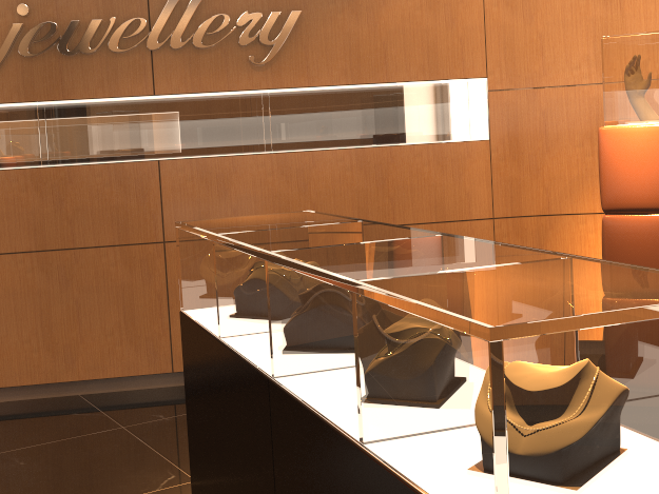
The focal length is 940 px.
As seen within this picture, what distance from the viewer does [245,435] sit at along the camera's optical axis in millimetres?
3068

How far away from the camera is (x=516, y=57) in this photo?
20.0ft

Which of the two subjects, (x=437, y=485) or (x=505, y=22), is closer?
(x=437, y=485)

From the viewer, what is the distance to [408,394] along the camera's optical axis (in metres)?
1.87

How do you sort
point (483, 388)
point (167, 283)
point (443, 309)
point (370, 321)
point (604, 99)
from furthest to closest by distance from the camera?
1. point (167, 283)
2. point (604, 99)
3. point (370, 321)
4. point (443, 309)
5. point (483, 388)

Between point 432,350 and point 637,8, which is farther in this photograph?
point 637,8

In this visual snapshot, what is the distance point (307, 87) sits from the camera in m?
5.87

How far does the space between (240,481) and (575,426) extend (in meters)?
1.77

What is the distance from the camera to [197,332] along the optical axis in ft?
11.8

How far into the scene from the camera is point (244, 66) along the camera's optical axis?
5.78 meters

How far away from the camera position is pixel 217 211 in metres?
5.85

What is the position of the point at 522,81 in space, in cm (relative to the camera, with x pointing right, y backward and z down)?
(125, -611, -108)

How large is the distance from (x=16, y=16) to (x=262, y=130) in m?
1.65

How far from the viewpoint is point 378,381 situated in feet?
6.59

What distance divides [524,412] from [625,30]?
16.1ft

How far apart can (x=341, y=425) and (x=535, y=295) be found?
65 centimetres

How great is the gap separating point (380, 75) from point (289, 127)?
0.67m

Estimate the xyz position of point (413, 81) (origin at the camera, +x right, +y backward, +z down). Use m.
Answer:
(0.54, -6.00, -1.06)

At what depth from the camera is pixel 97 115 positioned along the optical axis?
566 cm

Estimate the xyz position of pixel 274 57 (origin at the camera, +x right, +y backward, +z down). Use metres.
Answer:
(-0.34, -5.81, -1.19)

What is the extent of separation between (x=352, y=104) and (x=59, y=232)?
2.01 meters

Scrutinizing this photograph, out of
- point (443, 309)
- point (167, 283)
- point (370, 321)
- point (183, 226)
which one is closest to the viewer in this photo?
point (443, 309)

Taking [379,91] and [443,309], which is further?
[379,91]
